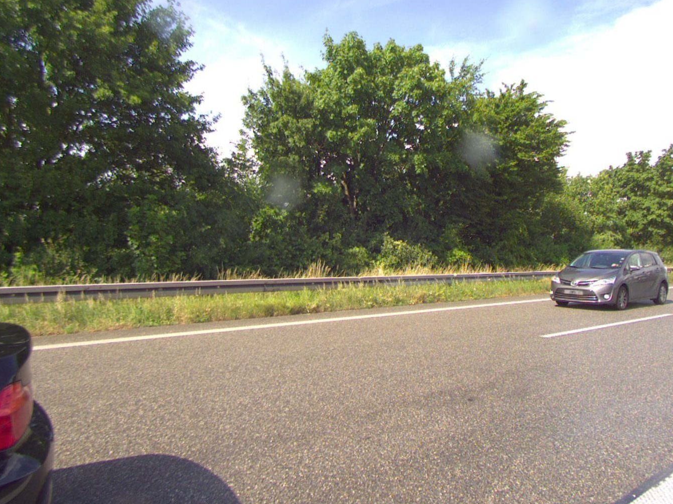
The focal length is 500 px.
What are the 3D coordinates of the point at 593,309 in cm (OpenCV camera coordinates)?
(654, 142, 1276)

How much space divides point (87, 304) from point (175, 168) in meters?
7.95

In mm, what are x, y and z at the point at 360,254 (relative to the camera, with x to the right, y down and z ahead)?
(846, 72, 17352)

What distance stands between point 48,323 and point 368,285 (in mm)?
7994

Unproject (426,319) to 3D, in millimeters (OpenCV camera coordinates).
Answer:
(1932, 1387, 10642)

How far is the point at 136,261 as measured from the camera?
507 inches

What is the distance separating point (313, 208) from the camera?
17.5m

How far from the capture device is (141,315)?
32.2ft

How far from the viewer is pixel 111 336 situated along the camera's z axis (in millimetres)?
8258

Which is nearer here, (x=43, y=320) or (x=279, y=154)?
(x=43, y=320)

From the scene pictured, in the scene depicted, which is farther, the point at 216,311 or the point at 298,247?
the point at 298,247

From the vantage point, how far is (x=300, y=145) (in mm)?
16556

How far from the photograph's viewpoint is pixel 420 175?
69.8ft

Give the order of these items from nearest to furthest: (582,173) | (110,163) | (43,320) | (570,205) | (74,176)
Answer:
(43,320), (74,176), (110,163), (570,205), (582,173)

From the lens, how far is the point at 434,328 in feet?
31.1

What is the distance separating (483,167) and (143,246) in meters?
13.3

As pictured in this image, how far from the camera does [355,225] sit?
66.0ft

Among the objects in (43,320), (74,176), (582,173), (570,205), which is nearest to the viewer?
(43,320)

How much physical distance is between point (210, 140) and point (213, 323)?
287 inches

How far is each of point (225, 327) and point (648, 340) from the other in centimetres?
730

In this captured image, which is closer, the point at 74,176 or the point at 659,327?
the point at 659,327

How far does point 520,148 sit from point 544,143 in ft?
11.6

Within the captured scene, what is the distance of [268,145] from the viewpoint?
57.5 ft
